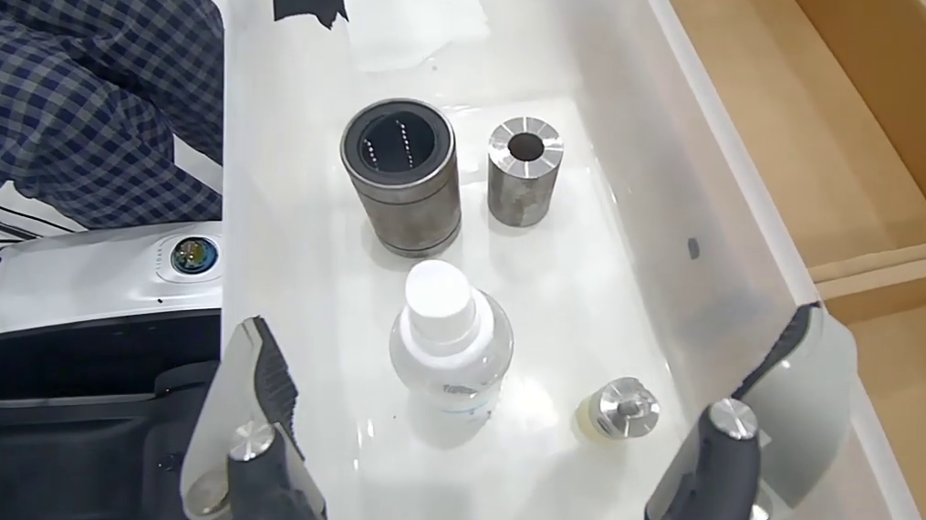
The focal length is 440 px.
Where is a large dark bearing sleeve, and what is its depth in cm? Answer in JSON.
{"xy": [402, 184], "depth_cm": 18.7}
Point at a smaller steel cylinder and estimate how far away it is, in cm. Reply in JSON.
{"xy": [524, 181], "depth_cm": 21.5}
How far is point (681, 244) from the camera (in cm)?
20.5
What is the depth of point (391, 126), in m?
0.207
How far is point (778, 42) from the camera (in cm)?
32.1
